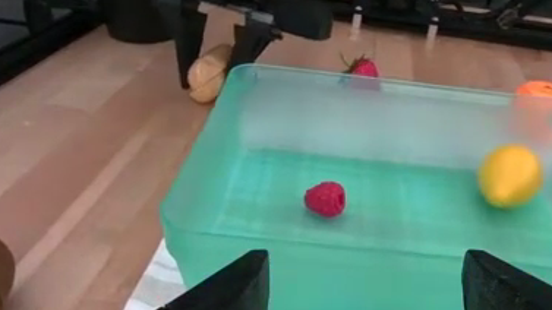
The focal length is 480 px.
How far from the camera would you say point (226, 167) is? Roughly is fine. Around 334 mm
What's the depth to point (183, 201)? Roughly is fine. Around 241 mm
At what distance from the camera does point (418, 62) appear? Roughly is fine. Around 579 mm
Is point (444, 16) or is point (16, 148) the farther one from the camera? Point (444, 16)
How far is point (530, 69) to point (548, 269)? Roughly is fine. Around 481 mm
Is point (530, 69) nearer than 1000 mm to the camera or not? Yep
